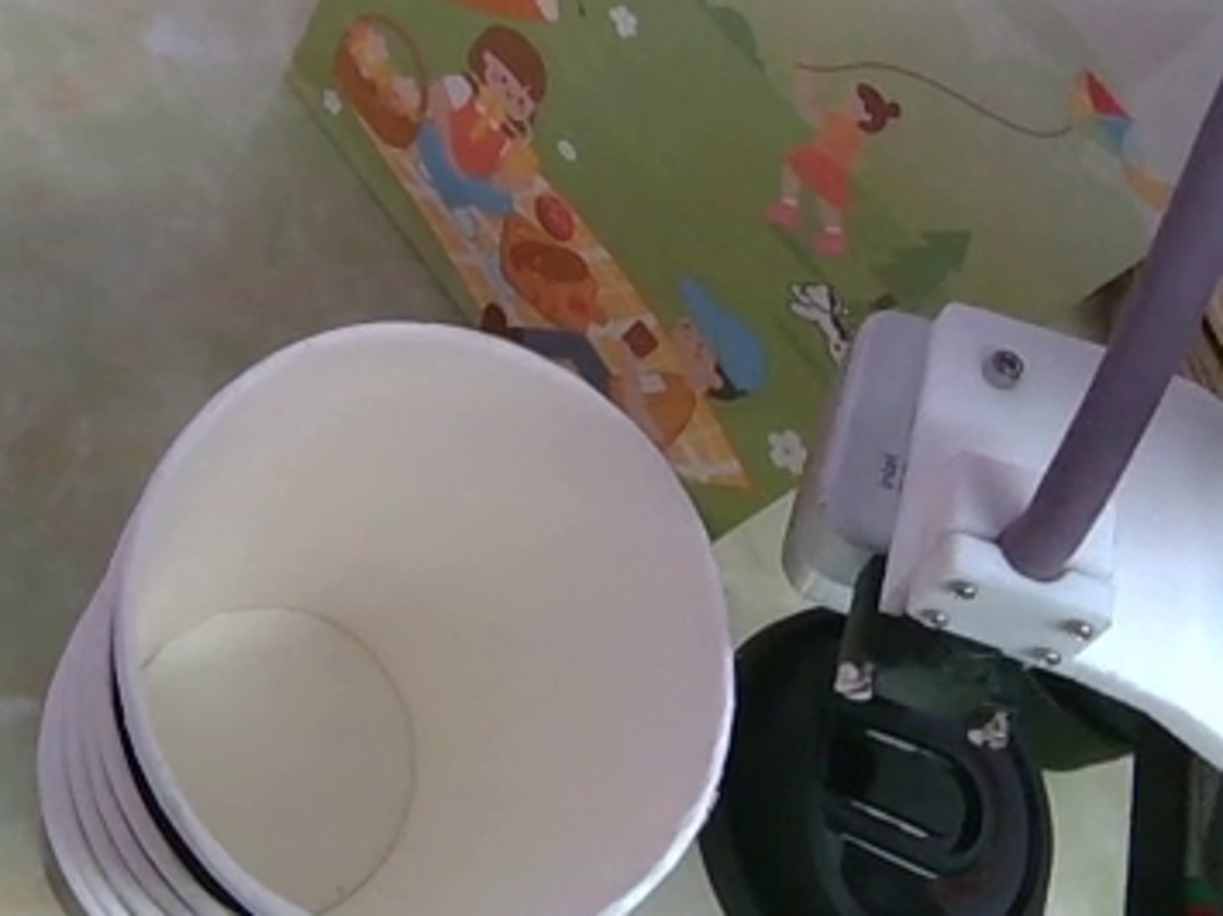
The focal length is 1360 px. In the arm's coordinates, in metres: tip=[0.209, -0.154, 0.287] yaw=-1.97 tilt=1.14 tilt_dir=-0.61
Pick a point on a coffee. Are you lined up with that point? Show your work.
Coffee: pixel (887, 817)
Going straight down, the gripper lands at: (228, 901)
Error right in the picture ≈ 0.148 m
Error up in the picture ≈ 0.036 m
Picture right, in the arm's axes = (cos(yaw), sin(yaw)) = (cos(-1.97), sin(-1.97)) = (-0.389, -0.921)
Picture up, in the arm's axes = (-sin(yaw), cos(yaw)) = (0.921, -0.389)
Move = error right * picture right + error up * picture up = 0.148 * (-0.389, -0.921) + 0.036 * (0.921, -0.389) = (-0.024, -0.150) m
Goal = tip + move = (0.209, -0.154) + (-0.024, -0.150) = (0.185, -0.304) m
Distance to move = sqrt((-0.024)^2 + (-0.150)^2) = 0.152 m
Lined up (within 0.02 m)? 0.152 >= 0.02, so no
